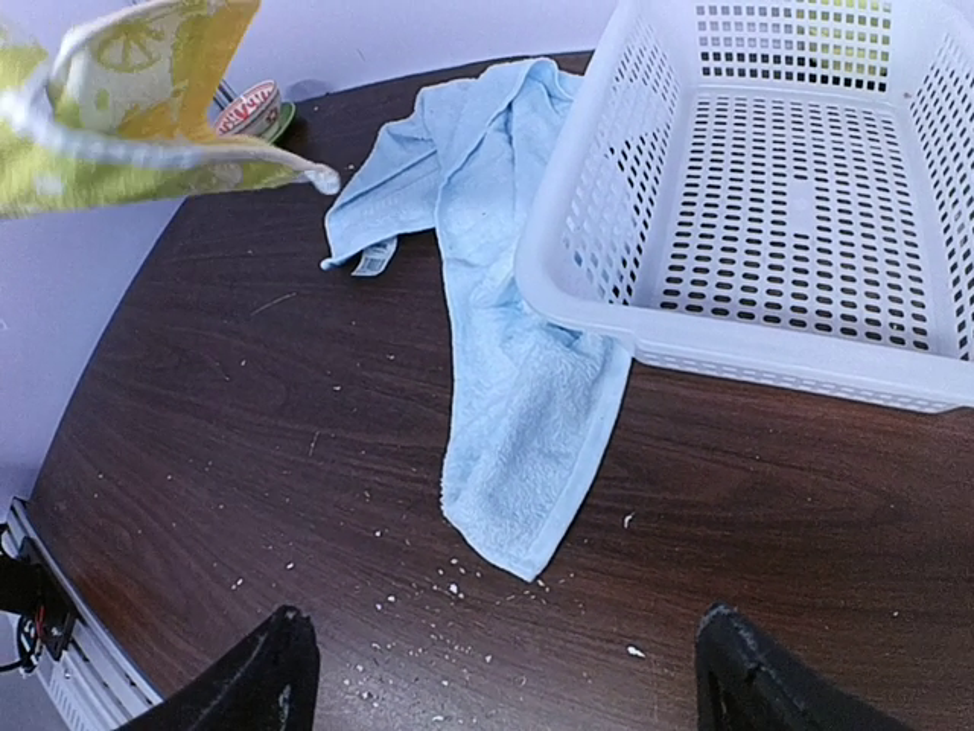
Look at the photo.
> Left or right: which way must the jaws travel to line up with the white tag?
Left.
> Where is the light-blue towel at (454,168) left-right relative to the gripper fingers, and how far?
3.6 centimetres to the left.
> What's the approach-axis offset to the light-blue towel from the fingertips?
About 37.2 centimetres.
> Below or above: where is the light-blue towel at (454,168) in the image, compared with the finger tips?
Above.
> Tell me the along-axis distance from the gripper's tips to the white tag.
About 35.4 centimetres.
